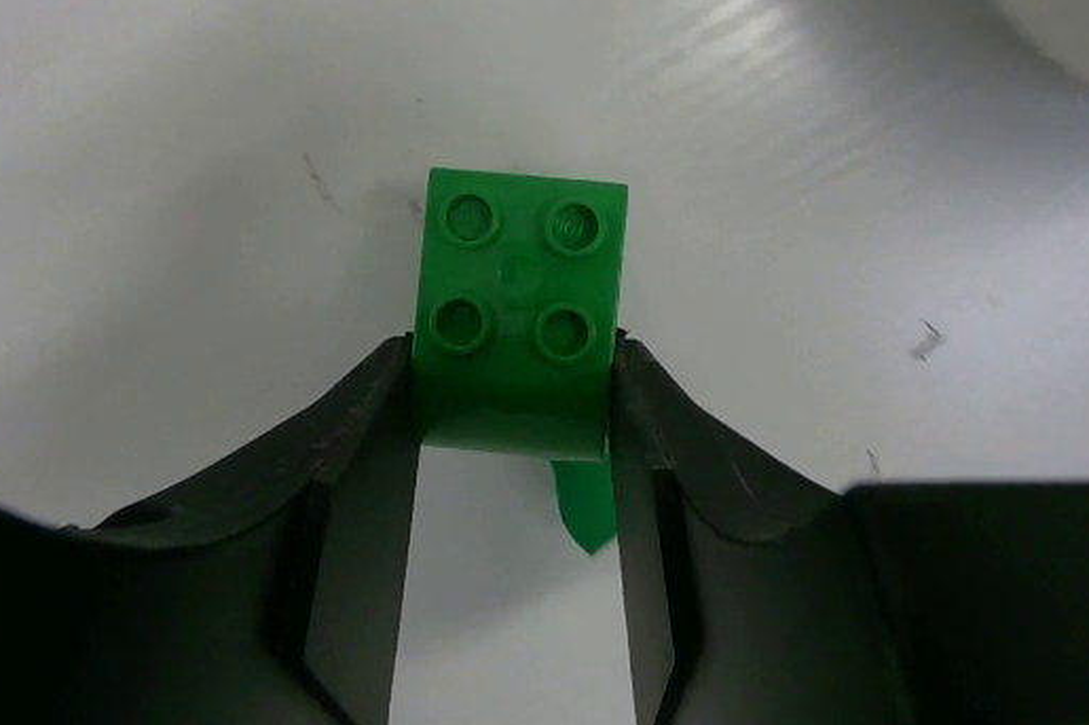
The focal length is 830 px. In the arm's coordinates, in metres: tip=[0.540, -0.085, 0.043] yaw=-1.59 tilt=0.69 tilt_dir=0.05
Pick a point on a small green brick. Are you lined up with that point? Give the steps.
Small green brick: at (523, 252)
Going straight down, the gripper lands at: (513, 358)
Offset right in the picture ≈ 0.004 m
Offset up in the picture ≈ 0.023 m
Picture right, in the arm's axes = (cos(yaw), sin(yaw)) = (cos(-1.59), sin(-1.59)) = (-0.019, -1.000)
Picture up, in the arm's axes = (-sin(yaw), cos(yaw)) = (1.000, -0.019)
Move = offset right × picture right + offset up × picture up = 0.004 × (-0.019, -1.000) + 0.023 × (1.000, -0.019) = (0.023, -0.004) m
New position = tip + move = (0.540, -0.085) + (0.023, -0.004) = (0.563, -0.089) m
Length of the move = √(0.023² + (-0.004)²) = 0.023 m
Lined up (within 0.02 m)? 0.023 ≥ 0.02, so no
